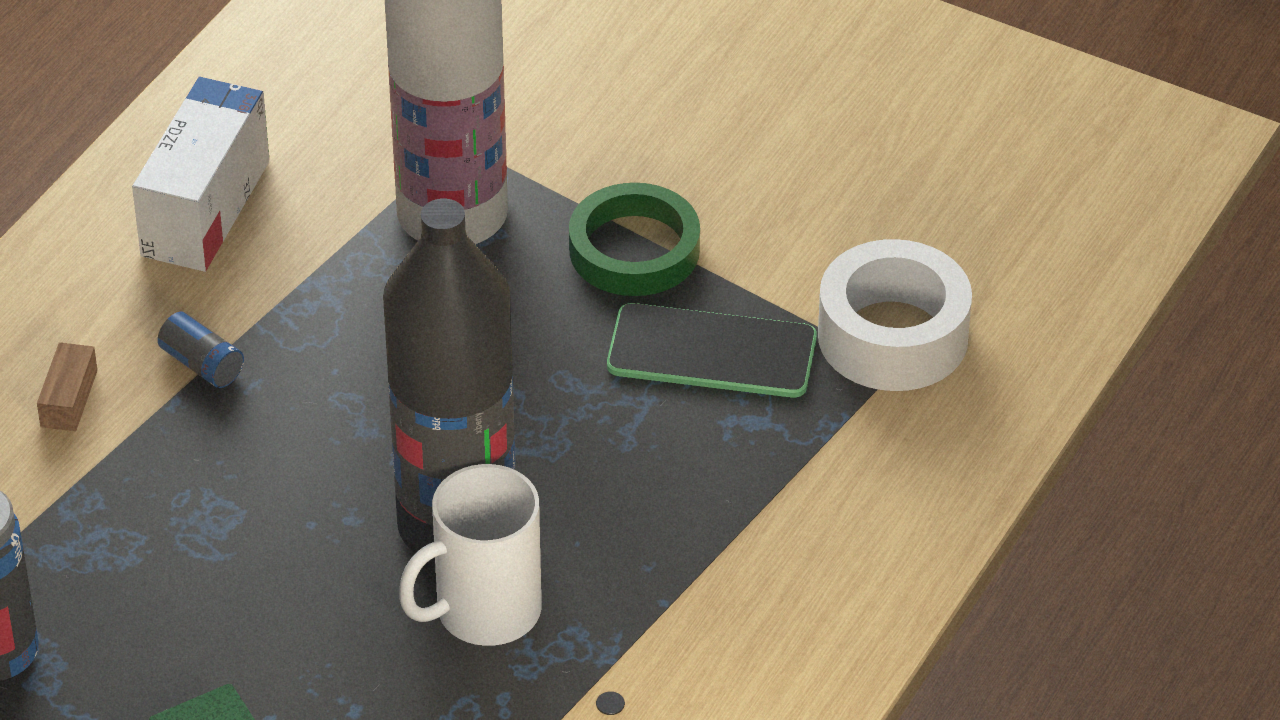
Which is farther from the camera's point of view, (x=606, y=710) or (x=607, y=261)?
(x=607, y=261)

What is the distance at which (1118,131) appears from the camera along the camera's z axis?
127.65 inches

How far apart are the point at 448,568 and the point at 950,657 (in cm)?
114.4

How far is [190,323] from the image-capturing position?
3.042 m

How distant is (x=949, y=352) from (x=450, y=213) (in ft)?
1.588

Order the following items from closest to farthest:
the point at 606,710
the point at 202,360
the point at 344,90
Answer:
1. the point at 606,710
2. the point at 202,360
3. the point at 344,90

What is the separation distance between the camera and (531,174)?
3.206 meters

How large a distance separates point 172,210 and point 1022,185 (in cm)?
67.3

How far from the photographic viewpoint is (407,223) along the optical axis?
3.148m

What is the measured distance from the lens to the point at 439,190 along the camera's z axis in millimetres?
3101

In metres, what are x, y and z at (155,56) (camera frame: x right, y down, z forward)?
(-0.539, -0.338, 4.471)

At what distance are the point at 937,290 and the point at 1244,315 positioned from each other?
3.917 ft

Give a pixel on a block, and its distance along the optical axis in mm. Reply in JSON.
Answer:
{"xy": [67, 386], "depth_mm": 3006}

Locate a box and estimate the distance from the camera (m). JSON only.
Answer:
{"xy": [201, 173], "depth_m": 3.094}

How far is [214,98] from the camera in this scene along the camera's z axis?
3154 millimetres

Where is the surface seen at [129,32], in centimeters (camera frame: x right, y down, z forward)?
(-57.1, -36.7, 449.9)

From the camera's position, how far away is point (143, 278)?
312.3 centimetres

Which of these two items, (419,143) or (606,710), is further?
(419,143)

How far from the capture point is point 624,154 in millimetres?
3222
